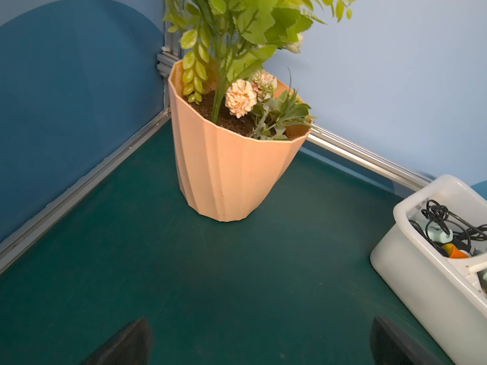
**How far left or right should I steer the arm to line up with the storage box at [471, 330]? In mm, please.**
Right by 286 millimeters.

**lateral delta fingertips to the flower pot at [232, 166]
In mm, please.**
Left by 36 millimeters.

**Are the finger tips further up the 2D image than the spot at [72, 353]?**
Yes.

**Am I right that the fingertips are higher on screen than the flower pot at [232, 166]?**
No.

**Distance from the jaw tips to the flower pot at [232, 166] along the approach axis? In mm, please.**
~187 millimeters.

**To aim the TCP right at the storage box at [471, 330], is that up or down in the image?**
Down.

